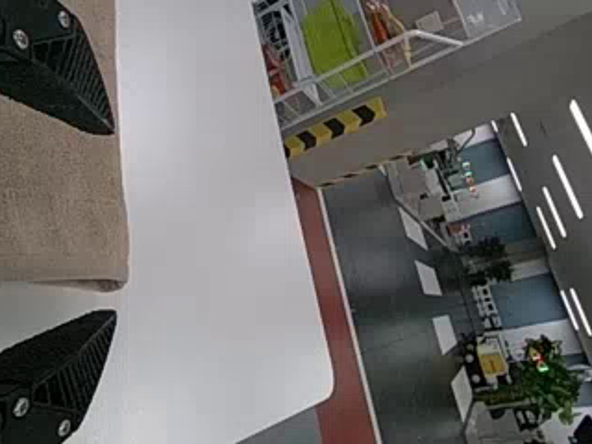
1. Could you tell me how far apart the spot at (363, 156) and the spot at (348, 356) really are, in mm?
1429mm
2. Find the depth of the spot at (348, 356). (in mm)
2889mm
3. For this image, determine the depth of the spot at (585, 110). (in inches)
214in
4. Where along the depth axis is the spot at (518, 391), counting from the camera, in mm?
7450mm
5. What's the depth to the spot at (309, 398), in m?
0.52m
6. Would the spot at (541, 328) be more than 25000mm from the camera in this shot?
no
